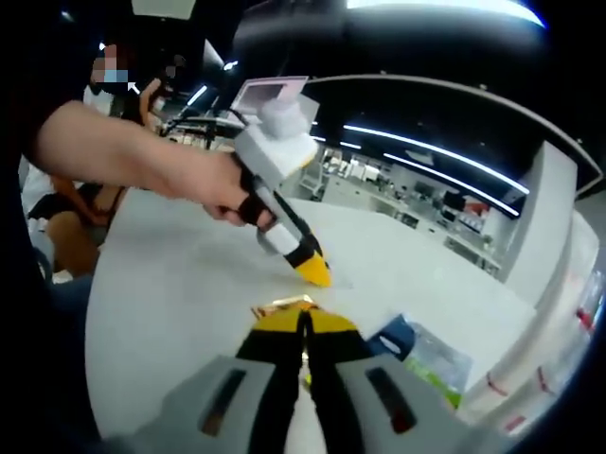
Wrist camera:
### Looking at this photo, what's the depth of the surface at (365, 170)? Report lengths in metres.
4.848

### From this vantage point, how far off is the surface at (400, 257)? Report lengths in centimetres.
42.4

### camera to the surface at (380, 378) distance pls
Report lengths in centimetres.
5.2

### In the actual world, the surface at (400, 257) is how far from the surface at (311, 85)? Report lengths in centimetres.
462.0

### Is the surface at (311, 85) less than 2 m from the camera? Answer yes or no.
no

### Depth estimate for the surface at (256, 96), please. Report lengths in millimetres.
657

